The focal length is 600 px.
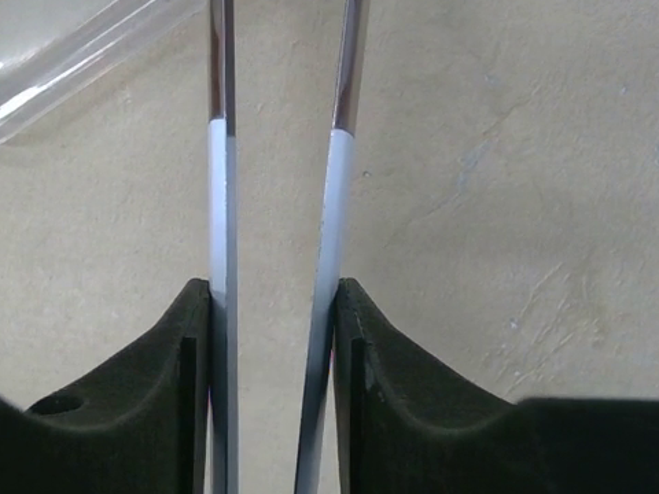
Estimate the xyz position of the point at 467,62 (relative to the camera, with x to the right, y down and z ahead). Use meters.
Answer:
(0.047, -0.063, 0.206)

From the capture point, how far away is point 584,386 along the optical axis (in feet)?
0.778

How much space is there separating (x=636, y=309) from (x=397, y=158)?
4.20 inches

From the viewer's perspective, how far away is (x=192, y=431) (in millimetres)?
94

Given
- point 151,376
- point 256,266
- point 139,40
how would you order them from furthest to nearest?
point 256,266, point 139,40, point 151,376

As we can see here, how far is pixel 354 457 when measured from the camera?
95mm

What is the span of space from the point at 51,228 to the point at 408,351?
16.5 centimetres

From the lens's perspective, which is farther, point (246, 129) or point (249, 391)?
point (249, 391)

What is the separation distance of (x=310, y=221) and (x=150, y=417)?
15.4 cm

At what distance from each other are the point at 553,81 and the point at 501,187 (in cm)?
4.0

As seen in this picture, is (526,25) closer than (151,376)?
No

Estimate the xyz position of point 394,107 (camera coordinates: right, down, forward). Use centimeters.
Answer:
(2.2, -4.9, 20.8)

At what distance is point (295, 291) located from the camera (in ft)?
0.733

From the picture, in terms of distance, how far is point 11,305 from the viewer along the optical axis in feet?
0.722

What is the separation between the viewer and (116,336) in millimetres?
225

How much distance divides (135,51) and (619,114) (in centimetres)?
17.0

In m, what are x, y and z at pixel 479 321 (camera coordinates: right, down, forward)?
(0.056, 0.028, 0.229)

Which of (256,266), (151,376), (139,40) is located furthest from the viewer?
(256,266)

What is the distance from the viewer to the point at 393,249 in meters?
0.221

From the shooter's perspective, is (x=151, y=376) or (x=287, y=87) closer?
(x=151, y=376)

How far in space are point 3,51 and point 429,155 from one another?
15.5cm

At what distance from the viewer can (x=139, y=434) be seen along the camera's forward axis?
0.196ft

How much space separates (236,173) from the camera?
0.210 meters
